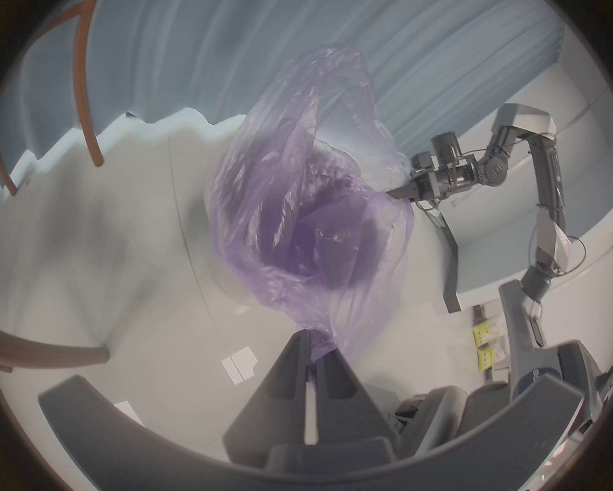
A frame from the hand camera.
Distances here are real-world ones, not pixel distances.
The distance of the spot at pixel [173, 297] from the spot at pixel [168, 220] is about 15.8cm.
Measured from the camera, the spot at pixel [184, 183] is 33.9cm away.
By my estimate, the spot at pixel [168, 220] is 29.2cm from the camera.
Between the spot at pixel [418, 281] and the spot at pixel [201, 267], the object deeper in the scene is the spot at pixel [418, 281].
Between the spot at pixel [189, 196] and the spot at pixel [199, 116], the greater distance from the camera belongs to the spot at pixel [199, 116].
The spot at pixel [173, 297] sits 25.2cm from the camera.
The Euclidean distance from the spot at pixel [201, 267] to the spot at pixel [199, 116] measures 52.7cm.
